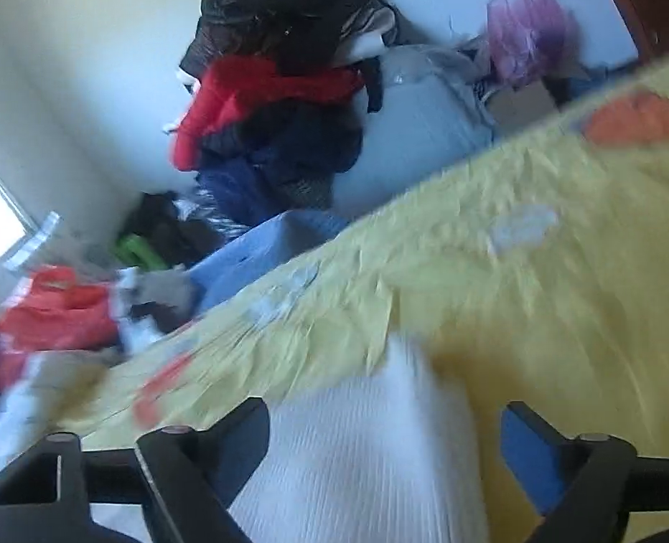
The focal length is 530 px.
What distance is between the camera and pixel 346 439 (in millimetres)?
282

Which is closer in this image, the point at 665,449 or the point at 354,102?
the point at 665,449

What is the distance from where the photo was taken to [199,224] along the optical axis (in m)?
1.886

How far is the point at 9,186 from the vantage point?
2308mm

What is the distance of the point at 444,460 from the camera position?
0.723 ft

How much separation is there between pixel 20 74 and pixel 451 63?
94.76 inches

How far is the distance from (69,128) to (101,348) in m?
2.243

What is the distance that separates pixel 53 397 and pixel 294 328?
0.494m

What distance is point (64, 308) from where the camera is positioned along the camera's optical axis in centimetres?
100.1

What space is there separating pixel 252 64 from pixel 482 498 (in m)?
1.582

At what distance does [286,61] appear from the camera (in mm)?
1619

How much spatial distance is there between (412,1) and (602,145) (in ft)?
5.766

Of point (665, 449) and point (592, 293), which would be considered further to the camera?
point (592, 293)

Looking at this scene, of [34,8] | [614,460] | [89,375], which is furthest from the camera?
[34,8]

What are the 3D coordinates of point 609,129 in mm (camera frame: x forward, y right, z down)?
(398, 229, -122)

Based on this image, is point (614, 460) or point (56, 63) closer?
point (614, 460)

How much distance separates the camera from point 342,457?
26.9cm

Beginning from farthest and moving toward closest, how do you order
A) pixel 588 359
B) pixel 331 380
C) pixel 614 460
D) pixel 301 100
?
pixel 301 100
pixel 331 380
pixel 588 359
pixel 614 460

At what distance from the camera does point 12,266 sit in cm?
203.7

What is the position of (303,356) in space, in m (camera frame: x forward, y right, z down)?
(0.426, -0.025, 0.068)

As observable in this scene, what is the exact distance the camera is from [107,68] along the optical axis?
239.1cm

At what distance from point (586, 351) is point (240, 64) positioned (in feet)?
5.058

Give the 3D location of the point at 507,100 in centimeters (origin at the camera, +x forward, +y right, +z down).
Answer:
(161.4, 55.1, -56.3)
